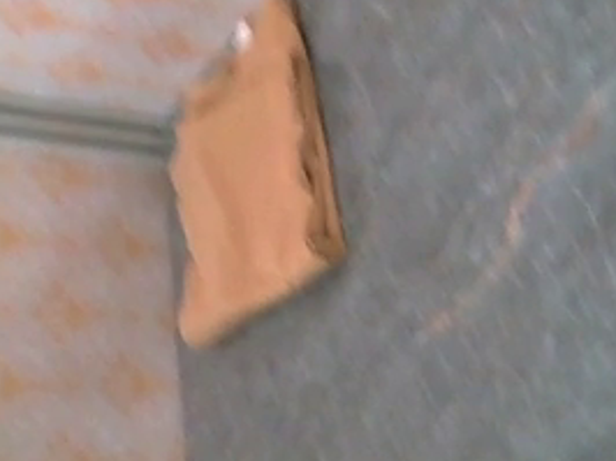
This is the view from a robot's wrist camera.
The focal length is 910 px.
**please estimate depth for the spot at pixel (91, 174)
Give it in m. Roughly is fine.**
approximately 0.92 metres

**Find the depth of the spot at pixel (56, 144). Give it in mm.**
approximately 912 millimetres

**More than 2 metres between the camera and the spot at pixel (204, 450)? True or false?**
false

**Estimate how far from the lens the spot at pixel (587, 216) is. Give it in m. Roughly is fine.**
approximately 0.42 metres

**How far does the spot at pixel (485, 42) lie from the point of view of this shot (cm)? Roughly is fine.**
approximately 50 centimetres

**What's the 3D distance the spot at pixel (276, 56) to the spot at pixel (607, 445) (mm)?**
approximately 377 millimetres

